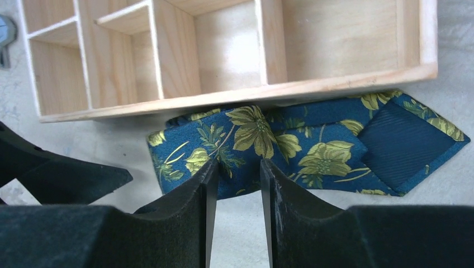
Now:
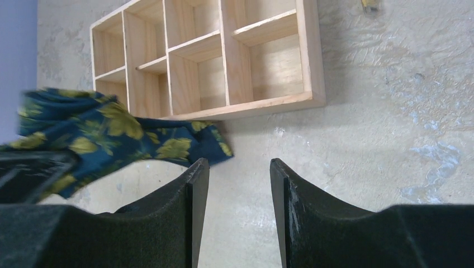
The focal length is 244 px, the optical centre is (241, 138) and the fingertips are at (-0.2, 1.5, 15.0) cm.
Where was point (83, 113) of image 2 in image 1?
out of view
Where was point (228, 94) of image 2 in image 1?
[265, 66]
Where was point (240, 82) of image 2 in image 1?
[275, 47]
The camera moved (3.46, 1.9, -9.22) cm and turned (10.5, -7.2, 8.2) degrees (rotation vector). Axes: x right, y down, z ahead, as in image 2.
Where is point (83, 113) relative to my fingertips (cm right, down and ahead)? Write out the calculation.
In image 1: out of view, so can't triangulate
Depth by eye: about 19.4 cm
Right of the camera = (x - centre x) * depth / focal length = (83 - 241) * 19.4 / 244 = -12.6 cm
Down from the camera = (y - centre y) * depth / focal length = (113 - 138) * 19.4 / 244 = -2.0 cm
Offset = (right, down, depth) - fingertips = (-12.6, -2.0, 19.4) - (-0.2, 1.5, 15.0) = (-12.4, -3.5, 4.4) cm
Would the fingertips close on that exact spot? no
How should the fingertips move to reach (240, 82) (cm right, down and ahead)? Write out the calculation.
In image 1: (275, 47)
Lens distortion: small
Corrected for the turn = (275, 47) rotated by (-10.5, 7.2, -8.2) degrees = (294, 88)
Parallax in x = 294 - 240 = 54 px
Pixels from centre = 294 - 241 = 53 px
Depth = (focal length * move right - pixels from centre * move ahead) / parallax = (244 * 3.46 - 53 * (-9.22)) / 54 = (844.24 - (-488.66)) / 54 = 1332.9 / 54 = 24.7 cm
Right of the camera = (x - centre x) * depth / focal length = (240 - 241) * 24.7 / 244 = -0.1 cm
Down from the camera = (y - centre y) * depth / focal length = (82 - 138) * 24.7 / 244 = -5.7 cm
Offset = (right, down, depth) - fingertips = (-0.1, -5.7, 24.7) - (-0.2, 1.5, 15.0) = (0.1, -7.2, 9.7) cm
Would the fingertips close on that exact spot? no
